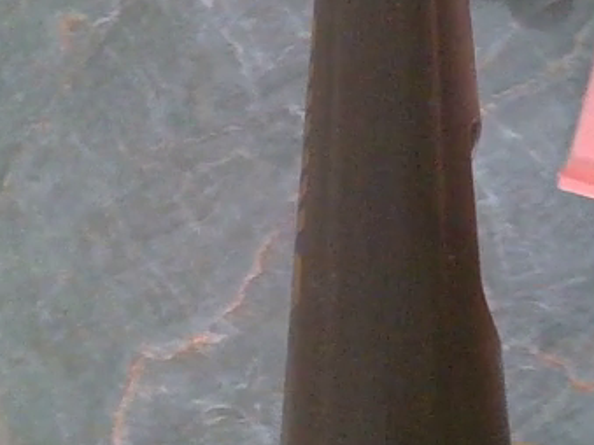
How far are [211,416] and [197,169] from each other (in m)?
0.119

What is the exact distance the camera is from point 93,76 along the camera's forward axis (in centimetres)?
31.3

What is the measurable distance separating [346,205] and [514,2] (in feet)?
0.527

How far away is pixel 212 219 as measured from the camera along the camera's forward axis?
11.66 inches

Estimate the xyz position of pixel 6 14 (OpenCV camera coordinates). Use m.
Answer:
(-0.132, -0.095, 0.334)

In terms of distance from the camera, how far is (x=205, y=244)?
30.2cm

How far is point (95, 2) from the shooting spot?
301 mm

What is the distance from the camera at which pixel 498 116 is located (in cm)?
21.6

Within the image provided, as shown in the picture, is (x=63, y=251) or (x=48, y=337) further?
(x=48, y=337)

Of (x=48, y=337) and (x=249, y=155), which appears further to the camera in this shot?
(x=48, y=337)

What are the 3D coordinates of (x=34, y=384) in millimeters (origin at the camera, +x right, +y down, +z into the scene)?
(-145, 91, 403)

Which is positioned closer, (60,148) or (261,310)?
(261,310)

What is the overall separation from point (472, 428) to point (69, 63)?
29.5 centimetres

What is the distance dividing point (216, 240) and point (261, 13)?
0.097 metres

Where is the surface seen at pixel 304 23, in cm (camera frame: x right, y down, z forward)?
(0.3, -7.1, 24.7)

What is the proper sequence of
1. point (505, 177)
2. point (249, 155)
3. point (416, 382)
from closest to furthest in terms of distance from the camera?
point (416, 382) → point (505, 177) → point (249, 155)

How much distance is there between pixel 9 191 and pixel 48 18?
96 mm

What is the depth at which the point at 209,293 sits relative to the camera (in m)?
0.309

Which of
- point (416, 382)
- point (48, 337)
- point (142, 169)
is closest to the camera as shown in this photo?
point (416, 382)

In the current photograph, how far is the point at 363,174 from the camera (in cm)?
7.1

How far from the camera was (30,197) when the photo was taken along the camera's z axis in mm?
360

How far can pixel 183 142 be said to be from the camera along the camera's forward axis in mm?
294

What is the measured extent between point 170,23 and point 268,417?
0.172 m
